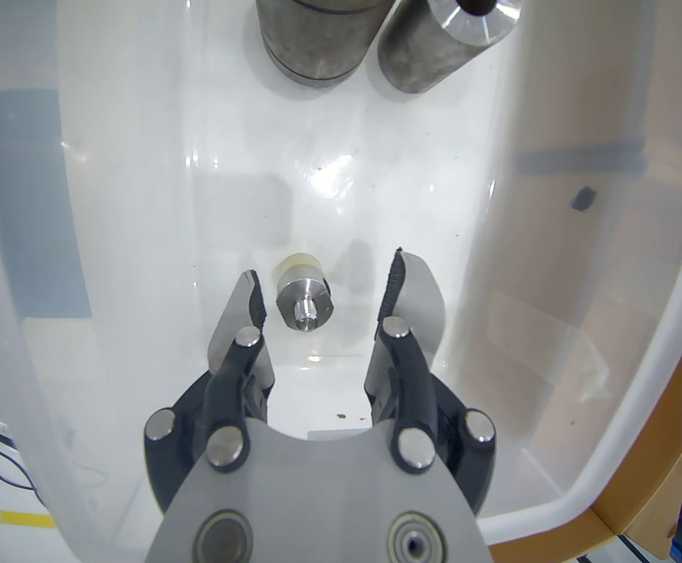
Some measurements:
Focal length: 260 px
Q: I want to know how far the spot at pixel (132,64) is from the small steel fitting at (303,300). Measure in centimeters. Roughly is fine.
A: Best guess: 13cm.
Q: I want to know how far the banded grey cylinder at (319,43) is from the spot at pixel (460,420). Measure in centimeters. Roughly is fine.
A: Best guess: 13cm.
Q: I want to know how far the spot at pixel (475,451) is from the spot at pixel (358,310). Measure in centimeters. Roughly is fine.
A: Best guess: 11cm.
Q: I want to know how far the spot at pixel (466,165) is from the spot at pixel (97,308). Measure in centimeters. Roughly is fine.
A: Best guess: 23cm.
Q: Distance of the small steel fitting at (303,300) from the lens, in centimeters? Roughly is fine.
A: Approximately 11cm.
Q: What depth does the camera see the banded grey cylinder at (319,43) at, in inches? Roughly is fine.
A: It's roughly 3in from the lens.
